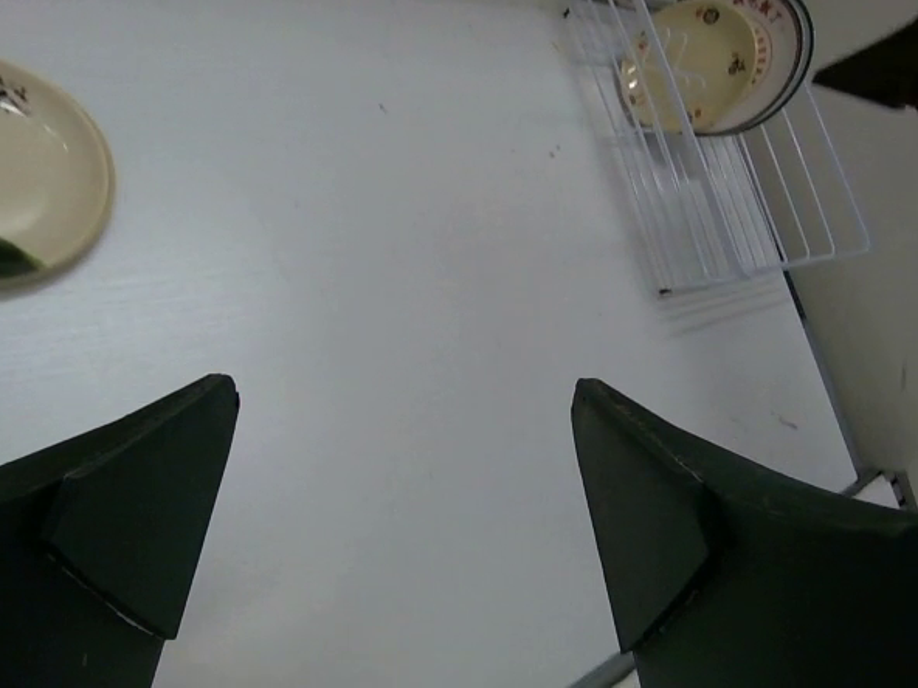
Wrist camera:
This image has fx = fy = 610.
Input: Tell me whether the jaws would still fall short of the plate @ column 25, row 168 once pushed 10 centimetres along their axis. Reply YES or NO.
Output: YES.
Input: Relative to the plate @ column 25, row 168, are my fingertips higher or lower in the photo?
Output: Lower.
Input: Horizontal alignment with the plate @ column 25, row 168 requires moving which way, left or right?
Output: left
